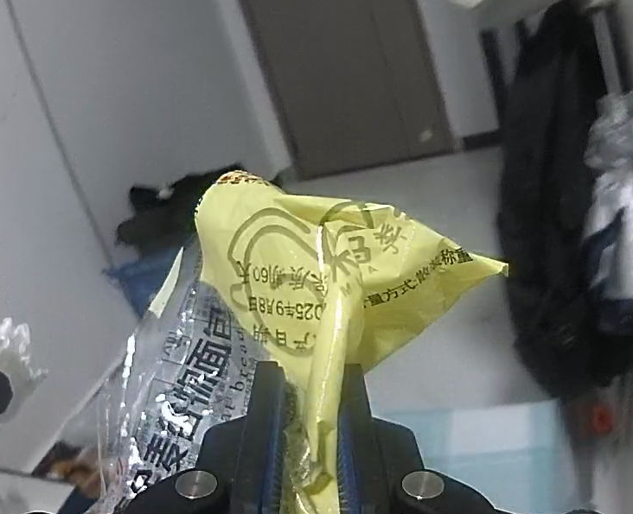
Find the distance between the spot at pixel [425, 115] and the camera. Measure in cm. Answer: 248.1 centimeters
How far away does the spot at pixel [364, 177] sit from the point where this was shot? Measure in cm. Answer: 256.2 centimeters
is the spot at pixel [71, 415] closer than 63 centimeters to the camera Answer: no
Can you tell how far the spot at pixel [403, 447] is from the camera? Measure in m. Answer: 0.090 meters
